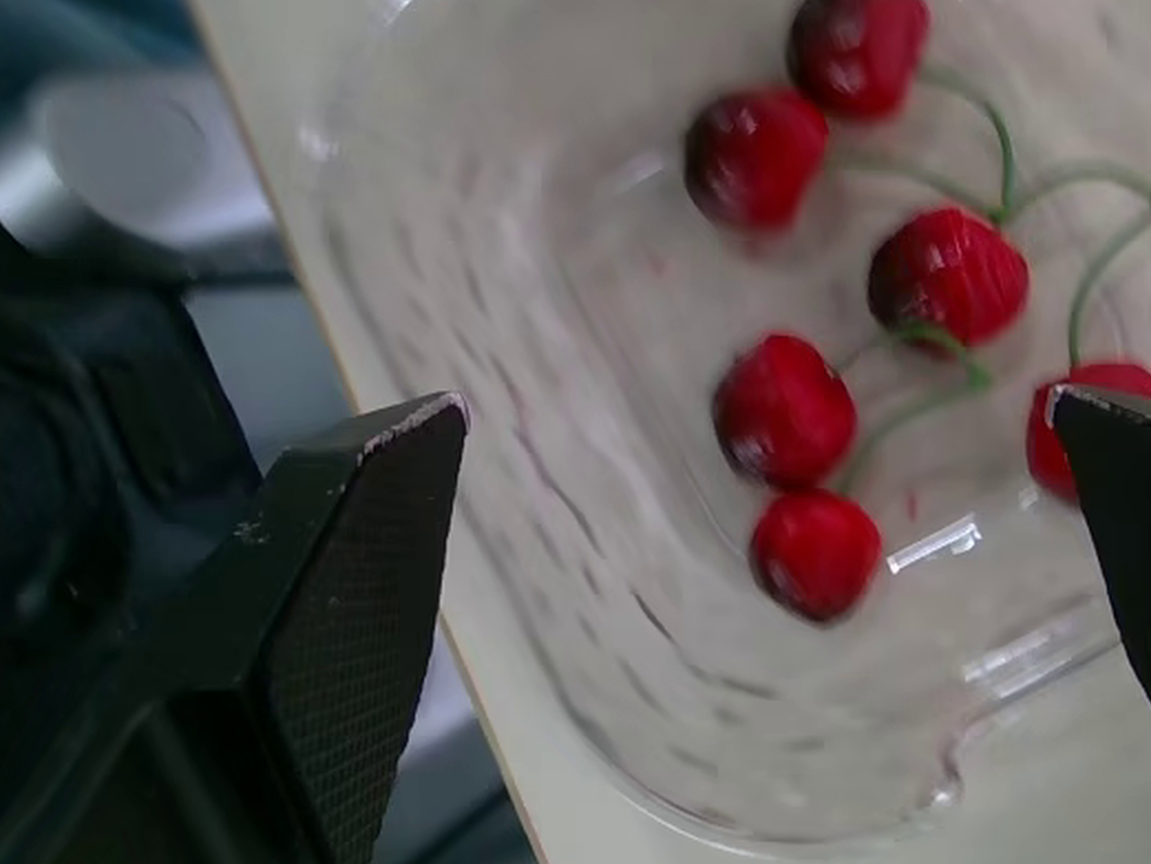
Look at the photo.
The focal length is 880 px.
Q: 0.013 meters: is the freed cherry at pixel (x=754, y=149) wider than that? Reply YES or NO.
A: YES.
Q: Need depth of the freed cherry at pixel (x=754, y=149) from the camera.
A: 0.181 meters.
